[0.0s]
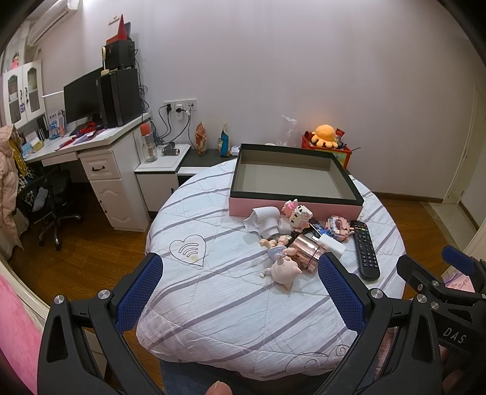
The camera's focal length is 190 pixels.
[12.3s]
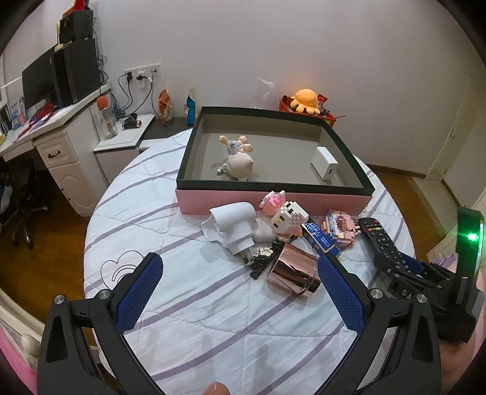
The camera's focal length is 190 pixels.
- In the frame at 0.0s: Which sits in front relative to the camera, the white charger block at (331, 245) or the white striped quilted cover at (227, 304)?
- The white striped quilted cover
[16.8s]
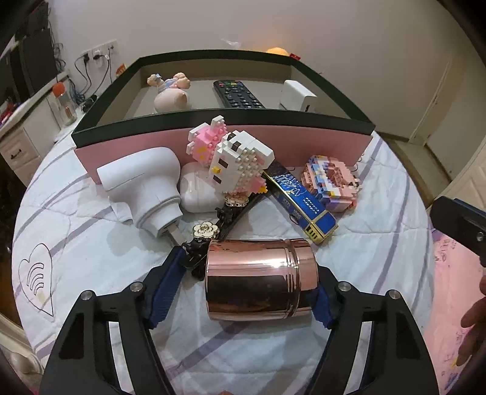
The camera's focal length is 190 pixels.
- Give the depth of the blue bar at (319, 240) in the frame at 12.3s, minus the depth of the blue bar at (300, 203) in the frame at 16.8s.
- 8.4 centimeters
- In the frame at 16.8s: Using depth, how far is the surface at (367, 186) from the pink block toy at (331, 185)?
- 7.5 centimeters
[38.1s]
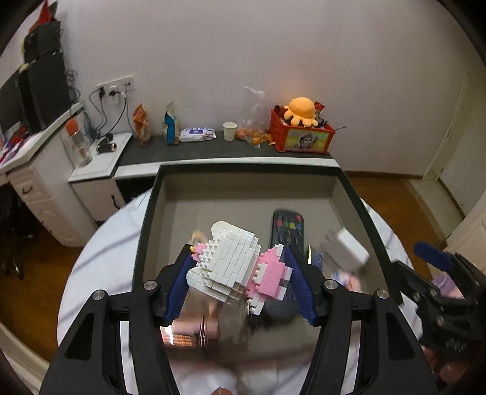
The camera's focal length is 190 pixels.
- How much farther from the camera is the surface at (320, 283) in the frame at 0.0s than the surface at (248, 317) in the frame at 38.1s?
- 8.8 centimeters
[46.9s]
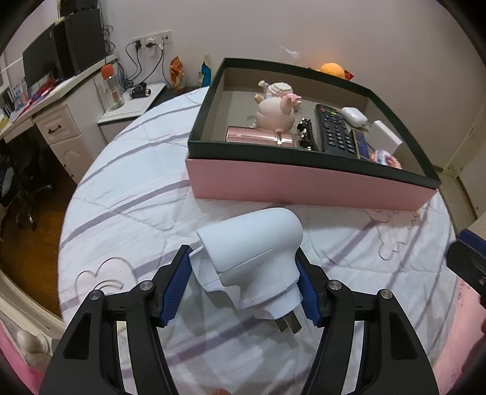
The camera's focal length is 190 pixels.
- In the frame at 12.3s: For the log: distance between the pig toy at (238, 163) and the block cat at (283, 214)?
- 10.5 centimeters
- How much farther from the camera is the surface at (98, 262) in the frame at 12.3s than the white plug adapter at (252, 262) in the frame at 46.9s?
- 10.7 centimeters
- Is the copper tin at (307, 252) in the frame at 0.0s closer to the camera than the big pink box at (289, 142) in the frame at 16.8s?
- No
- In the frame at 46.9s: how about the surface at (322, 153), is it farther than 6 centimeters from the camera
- Yes
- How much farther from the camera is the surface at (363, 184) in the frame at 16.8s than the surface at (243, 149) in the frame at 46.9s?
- 5.3 centimeters
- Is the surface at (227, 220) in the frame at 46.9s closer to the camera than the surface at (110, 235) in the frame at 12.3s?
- Yes
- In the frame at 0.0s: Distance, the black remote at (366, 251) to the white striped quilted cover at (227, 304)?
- 26.3 centimeters
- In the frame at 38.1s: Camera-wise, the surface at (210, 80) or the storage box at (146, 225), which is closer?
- The storage box at (146, 225)
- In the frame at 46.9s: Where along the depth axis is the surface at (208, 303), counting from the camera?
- 11.1 centimeters
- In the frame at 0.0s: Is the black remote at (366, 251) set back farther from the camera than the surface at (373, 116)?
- No
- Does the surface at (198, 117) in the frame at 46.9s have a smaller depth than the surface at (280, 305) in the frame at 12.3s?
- Yes
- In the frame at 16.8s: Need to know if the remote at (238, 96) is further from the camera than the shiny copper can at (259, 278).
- Yes
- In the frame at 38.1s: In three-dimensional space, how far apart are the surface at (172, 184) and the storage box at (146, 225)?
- 9.3 centimeters
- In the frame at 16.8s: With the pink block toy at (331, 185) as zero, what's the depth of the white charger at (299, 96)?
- 5.9 centimeters
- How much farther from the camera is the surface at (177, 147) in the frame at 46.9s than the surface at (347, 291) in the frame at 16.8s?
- 12.4 centimeters
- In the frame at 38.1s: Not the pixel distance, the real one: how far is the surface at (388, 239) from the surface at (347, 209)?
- 11.2 centimeters
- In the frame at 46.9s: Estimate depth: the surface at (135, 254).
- 12.3 centimeters
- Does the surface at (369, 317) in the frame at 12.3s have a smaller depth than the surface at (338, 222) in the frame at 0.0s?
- Yes
